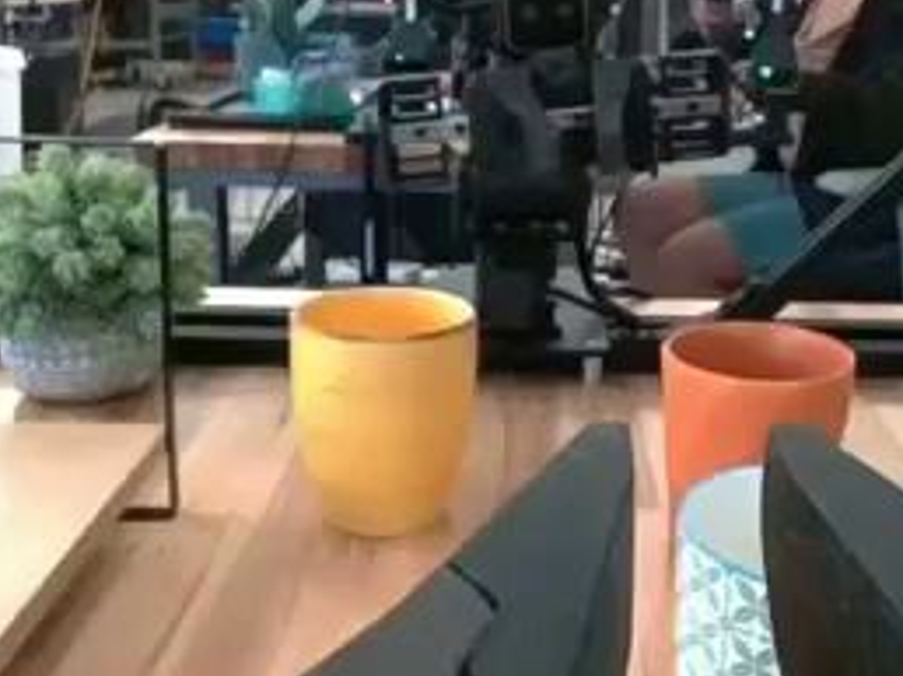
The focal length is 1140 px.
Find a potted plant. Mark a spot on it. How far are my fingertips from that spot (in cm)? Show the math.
Where the fingertips would meet: pixel (714, 478), depth ≈ 11.0 cm
Potted plant: pixel (54, 257), depth ≈ 61.5 cm
Ahead = object depth − fingertip depth = 61.5 − 11.0 = 50.5 cm
Right of the fingertips ≈ -31.2 cm
Down from the fingertips ≈ -3.1 cm
Straight-line distance = √(ahead² + right² + down²) = √(50.5² + (-31.2)² + (-3.1)²) = 59.4 cm
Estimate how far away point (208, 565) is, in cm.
50.2
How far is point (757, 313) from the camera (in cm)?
78.1
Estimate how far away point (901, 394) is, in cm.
76.7
